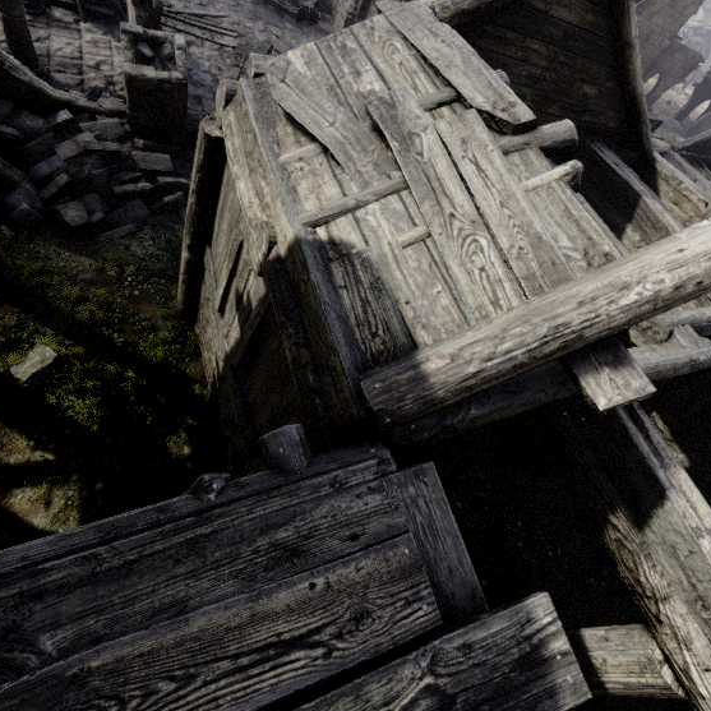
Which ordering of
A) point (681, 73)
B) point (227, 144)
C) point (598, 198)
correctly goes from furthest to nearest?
point (681, 73) > point (598, 198) > point (227, 144)

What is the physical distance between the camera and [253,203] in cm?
435

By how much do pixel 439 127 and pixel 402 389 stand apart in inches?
104

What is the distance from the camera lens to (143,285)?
924 cm

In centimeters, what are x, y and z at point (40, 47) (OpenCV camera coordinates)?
(-956, -937, 1253)

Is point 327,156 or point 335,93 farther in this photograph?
point 335,93

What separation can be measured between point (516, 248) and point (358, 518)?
236cm

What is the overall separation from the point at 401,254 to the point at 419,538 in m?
2.17

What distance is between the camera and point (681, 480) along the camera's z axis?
3.48 meters

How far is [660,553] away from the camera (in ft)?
11.3

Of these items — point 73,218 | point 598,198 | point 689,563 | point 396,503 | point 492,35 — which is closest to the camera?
point 396,503

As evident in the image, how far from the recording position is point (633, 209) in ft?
22.6

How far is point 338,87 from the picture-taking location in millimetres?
4471

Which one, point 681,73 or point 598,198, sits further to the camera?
point 681,73

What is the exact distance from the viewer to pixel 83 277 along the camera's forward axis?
8.81 metres

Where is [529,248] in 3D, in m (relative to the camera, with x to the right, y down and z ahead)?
(1.40, -0.87, 3.21)

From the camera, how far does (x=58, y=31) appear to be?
13.2 metres

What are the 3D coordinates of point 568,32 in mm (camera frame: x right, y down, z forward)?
(3228, -4888, 5899)

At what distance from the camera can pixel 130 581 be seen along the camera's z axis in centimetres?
216

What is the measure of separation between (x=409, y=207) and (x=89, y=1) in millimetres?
18358

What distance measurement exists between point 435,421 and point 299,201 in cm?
245

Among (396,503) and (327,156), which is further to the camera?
(327,156)

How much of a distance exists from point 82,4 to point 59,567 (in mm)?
18607
